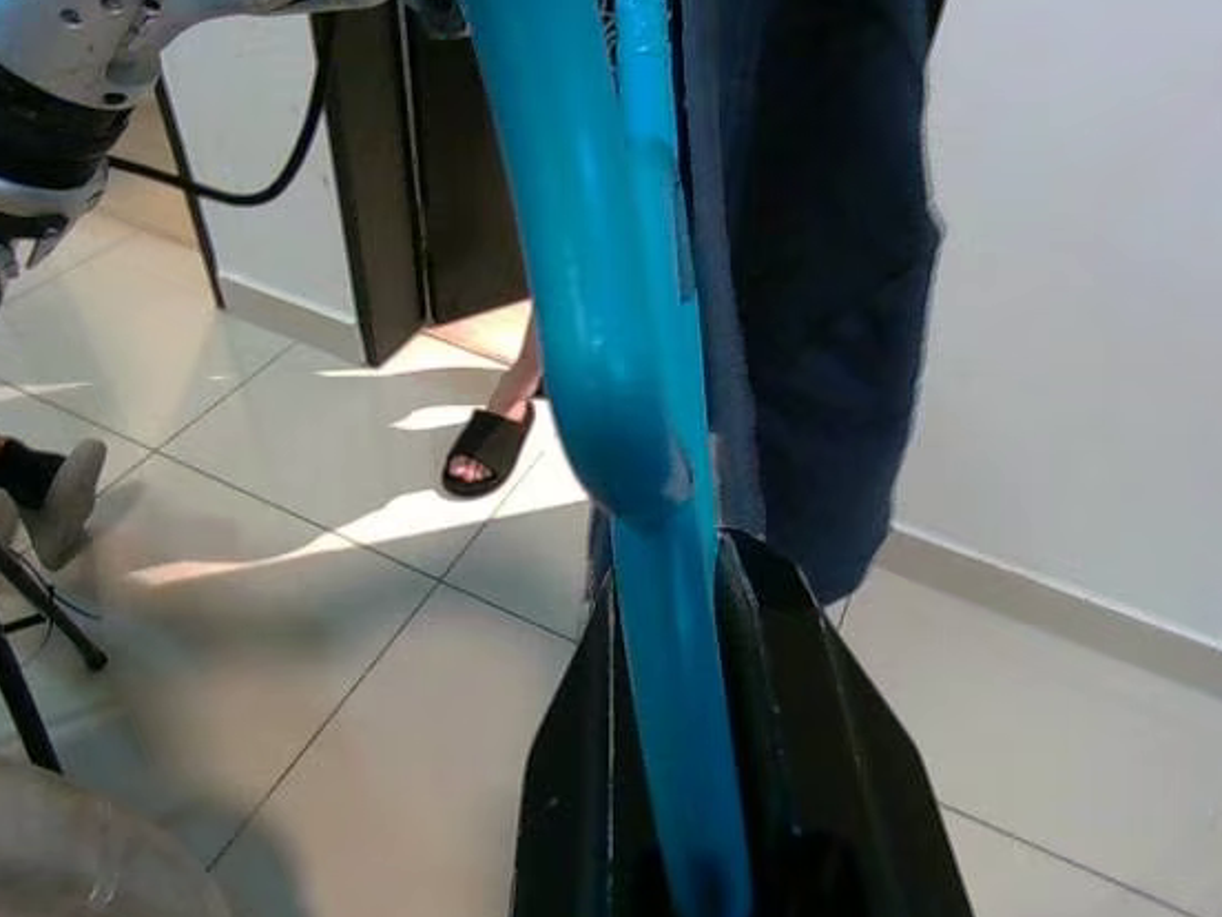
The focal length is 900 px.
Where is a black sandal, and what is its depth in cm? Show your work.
Pixel: (494, 441)
Endpoints: (461, 434), (516, 461)
Size in the image = sqrt((516 - 461)**2 + (461 - 434)**2) = 61 px
Real size ~ 9.2 cm
Distance = focal length * real size / size in the image = 900 * 9.2 / 61 = 135.7 cm
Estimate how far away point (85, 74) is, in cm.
26.8
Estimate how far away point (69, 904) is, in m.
0.409
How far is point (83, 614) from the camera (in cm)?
109.4
